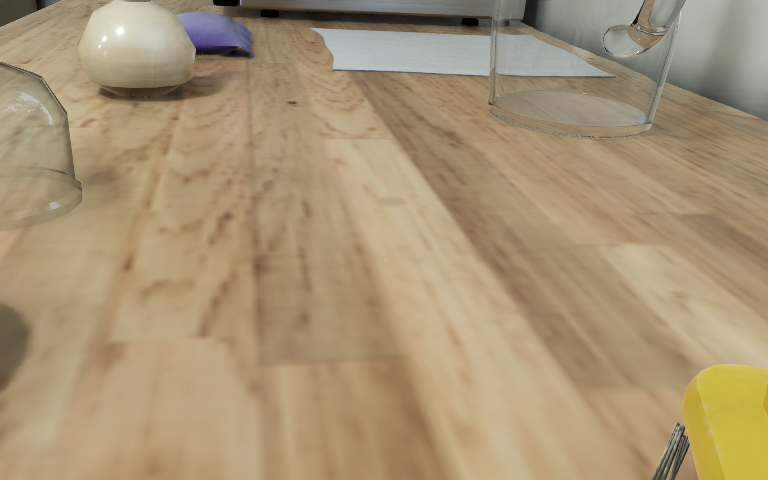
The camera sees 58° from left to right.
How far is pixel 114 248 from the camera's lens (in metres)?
0.252

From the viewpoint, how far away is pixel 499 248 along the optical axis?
0.895 ft

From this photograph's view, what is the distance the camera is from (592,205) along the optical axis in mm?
324

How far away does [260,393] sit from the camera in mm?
179

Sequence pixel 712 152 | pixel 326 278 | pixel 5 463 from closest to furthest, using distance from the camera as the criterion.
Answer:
pixel 5 463 < pixel 326 278 < pixel 712 152

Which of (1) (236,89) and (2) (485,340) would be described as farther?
(1) (236,89)

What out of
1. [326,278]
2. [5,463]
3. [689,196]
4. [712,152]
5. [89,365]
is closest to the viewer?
[5,463]

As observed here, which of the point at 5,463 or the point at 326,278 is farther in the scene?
the point at 326,278

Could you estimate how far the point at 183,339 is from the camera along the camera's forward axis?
0.200m

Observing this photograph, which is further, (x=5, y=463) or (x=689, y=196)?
(x=689, y=196)

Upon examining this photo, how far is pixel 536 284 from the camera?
0.246 meters

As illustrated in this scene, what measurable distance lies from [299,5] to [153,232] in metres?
0.677

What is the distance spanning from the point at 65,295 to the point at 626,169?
289 mm

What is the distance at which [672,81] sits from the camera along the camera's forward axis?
655 millimetres

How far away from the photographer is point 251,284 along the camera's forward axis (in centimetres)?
23.3

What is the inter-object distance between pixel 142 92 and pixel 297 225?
23.0 cm

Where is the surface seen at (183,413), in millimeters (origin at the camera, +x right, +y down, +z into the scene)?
(-49, 43, 170)

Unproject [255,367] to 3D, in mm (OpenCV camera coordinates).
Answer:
(-35, 35, 190)

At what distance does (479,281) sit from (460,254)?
2.2 centimetres

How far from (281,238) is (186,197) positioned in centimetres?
6.0

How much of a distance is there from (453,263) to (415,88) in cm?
31.4

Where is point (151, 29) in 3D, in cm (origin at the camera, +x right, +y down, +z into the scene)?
(-14.7, -13.3, 43.8)

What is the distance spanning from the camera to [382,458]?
0.160 m
